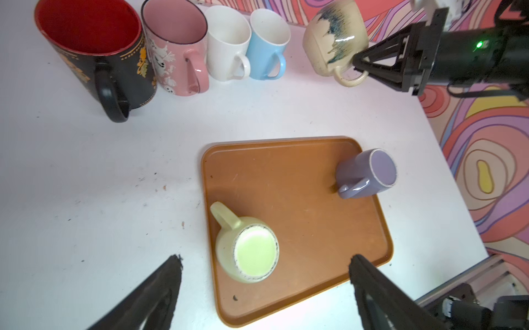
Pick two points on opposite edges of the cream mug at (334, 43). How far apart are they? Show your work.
Actual size ≈ 10.0 cm
Edge pixels: (302, 43), (368, 43)
Apparent size = 368 − 302 = 66 px
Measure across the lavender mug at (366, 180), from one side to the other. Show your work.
Actual size ≈ 8.1 cm
Edge pixels: (360, 153), (370, 195)
Apparent size = √((370 − 360)² + (195 − 153)²) = 43 px
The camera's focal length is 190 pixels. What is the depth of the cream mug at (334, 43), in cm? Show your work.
Depth = focal length × actual size ÷ apparent size = 190 × 10.0 ÷ 66 = 28.8 cm
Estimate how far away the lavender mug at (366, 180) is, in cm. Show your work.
Depth = focal length × actual size ÷ apparent size = 190 × 8.1 ÷ 43 = 35.8 cm
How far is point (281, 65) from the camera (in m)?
0.350
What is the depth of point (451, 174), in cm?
57.3
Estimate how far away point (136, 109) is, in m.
0.320
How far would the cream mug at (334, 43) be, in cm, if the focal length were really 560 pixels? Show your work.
Depth = focal length × actual size ÷ apparent size = 560 × 10.0 ÷ 66 = 84.8 cm
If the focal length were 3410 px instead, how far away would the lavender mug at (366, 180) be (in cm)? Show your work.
Depth = focal length × actual size ÷ apparent size = 3410 × 8.1 ÷ 43 = 642.3 cm
